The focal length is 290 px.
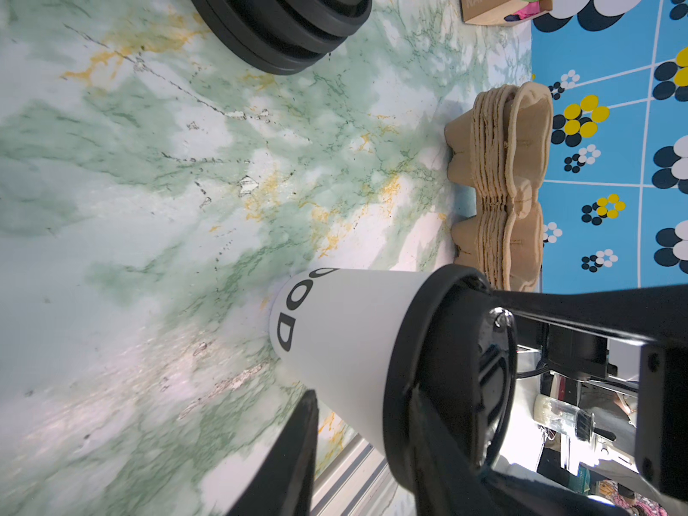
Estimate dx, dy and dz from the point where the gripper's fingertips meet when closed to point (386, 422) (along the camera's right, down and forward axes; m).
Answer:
(0.009, 0.006, 0.002)

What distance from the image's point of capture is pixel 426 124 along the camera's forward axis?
0.286m

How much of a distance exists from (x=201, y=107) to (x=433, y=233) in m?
0.245

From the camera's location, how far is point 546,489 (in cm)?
12.3

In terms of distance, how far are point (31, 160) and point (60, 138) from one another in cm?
1.2

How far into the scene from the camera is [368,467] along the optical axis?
26.6 centimetres

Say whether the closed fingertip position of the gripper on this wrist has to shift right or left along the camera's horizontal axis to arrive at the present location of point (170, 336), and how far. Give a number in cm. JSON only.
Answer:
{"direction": "left", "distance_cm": 8.8}

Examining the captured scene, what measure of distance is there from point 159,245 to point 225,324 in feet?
0.168

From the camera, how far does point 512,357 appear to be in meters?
0.127

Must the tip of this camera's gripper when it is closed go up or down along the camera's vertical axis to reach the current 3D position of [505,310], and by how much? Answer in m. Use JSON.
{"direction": "up", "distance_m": 0.025}

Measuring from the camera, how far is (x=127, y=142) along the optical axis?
12.7 cm

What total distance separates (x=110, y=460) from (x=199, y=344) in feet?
0.171

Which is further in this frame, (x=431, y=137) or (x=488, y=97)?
(x=431, y=137)

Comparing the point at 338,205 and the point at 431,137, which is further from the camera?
the point at 431,137

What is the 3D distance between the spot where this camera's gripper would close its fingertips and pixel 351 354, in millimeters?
22

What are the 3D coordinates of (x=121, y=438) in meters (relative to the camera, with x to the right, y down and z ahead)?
(-0.097, 0.074, 0.139)

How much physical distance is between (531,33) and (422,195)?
22.02 inches

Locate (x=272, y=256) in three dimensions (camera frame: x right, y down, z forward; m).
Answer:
(-0.043, -0.002, 0.181)

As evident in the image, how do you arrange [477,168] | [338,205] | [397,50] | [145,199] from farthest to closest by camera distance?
[477,168] → [397,50] → [338,205] → [145,199]

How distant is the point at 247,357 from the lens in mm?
177

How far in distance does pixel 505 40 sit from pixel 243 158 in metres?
0.480

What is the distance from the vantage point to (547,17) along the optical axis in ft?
1.744

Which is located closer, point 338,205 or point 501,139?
point 338,205

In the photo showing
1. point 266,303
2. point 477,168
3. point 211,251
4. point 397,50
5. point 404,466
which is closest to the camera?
point 404,466

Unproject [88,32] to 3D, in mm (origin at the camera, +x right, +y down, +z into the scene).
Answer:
(-101, -83, 115)

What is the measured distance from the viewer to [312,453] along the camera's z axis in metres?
0.092

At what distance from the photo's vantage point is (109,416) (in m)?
0.135
